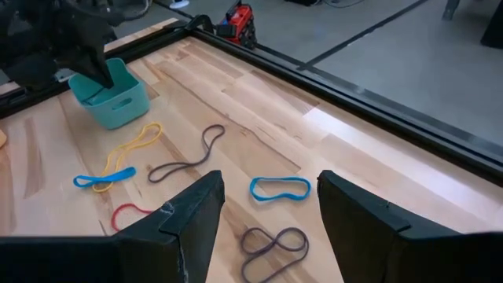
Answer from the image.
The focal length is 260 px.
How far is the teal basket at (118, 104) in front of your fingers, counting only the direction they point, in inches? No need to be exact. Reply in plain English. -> In the gripper's forward direction, the gap from the tips to the teal basket at (118, 104) measures 12 inches.
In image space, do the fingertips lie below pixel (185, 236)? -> No.
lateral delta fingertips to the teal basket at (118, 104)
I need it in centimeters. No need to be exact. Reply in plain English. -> The side offset from the fingertips to the teal basket at (118, 104) works out to 23 centimeters to the left.
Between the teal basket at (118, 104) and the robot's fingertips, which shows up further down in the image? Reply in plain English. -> The robot's fingertips are further down in the image.
